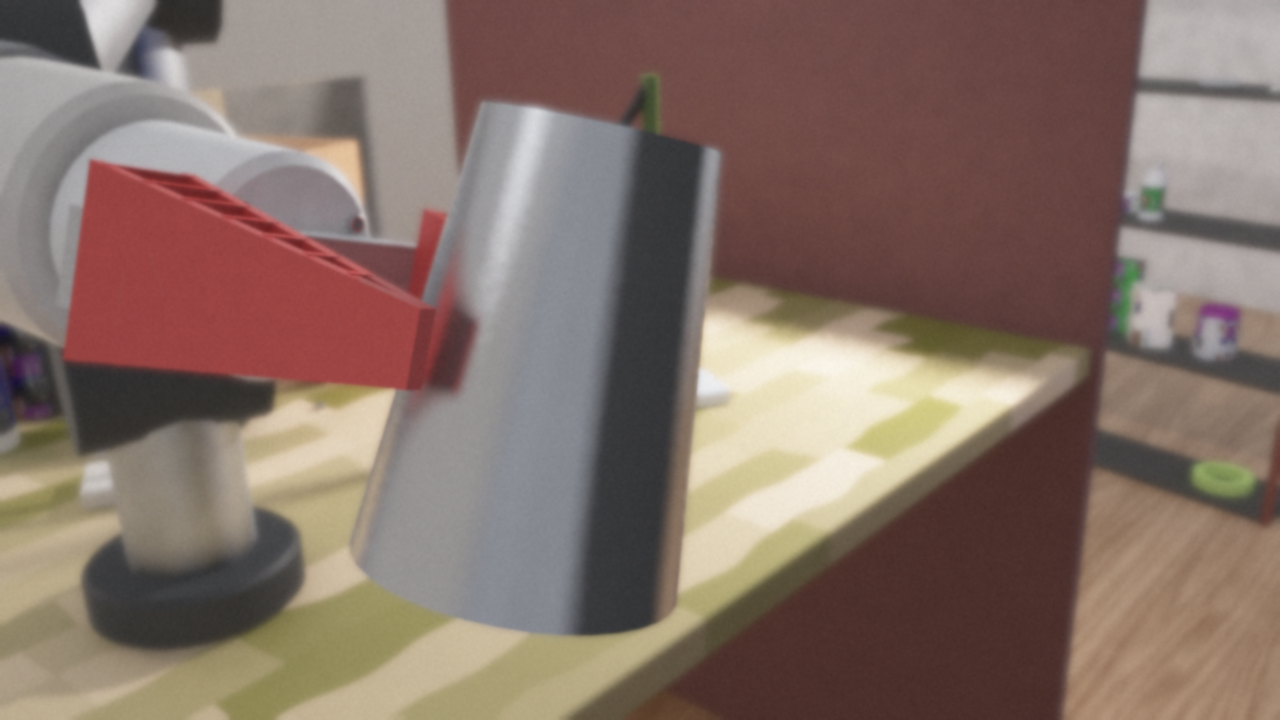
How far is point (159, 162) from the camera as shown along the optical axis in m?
0.256

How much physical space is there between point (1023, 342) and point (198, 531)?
0.859m

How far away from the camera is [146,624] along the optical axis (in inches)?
26.60

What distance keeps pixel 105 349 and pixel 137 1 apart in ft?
1.255

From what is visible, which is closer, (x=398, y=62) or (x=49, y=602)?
(x=49, y=602)

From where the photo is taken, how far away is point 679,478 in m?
0.212

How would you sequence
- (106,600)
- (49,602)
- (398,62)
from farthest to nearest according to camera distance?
1. (398,62)
2. (49,602)
3. (106,600)

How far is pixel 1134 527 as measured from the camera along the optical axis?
223.4cm

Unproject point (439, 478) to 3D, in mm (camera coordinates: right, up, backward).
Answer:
(-35, -21, -197)

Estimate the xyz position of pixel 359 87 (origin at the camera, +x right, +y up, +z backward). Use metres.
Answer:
(-0.468, 0.455, -1.875)

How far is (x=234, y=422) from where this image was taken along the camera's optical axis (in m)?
0.707

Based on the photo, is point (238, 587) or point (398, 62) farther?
point (398, 62)

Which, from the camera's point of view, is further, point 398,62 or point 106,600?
point 398,62

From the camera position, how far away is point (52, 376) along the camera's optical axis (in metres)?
1.045

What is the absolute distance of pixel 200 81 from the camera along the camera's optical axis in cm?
397.7

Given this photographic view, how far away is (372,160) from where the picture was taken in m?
1.923

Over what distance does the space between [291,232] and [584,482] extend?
73 mm

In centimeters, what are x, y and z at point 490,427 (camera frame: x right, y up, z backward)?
(-2.6, -1.2, -19.4)

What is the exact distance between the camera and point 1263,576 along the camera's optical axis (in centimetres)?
204.6

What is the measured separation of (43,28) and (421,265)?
15.6 centimetres

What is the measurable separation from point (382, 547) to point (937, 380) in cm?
95.5

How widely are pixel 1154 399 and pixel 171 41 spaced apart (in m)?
2.770

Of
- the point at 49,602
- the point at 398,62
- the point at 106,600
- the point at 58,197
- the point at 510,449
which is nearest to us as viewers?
the point at 510,449
